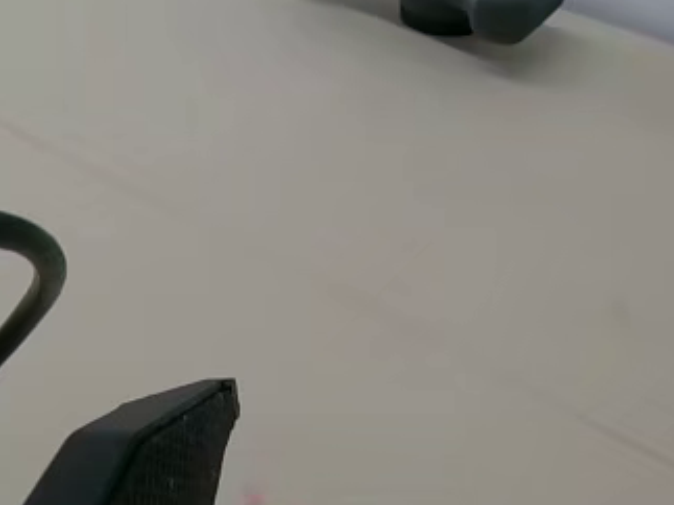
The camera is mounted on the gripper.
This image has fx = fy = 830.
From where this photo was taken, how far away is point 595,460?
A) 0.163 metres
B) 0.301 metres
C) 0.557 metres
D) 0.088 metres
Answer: B
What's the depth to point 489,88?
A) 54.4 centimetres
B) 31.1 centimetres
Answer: A
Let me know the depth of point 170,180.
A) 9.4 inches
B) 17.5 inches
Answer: B
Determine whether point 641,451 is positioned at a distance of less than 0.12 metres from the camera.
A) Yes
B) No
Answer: B
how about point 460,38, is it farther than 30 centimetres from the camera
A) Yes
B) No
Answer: A
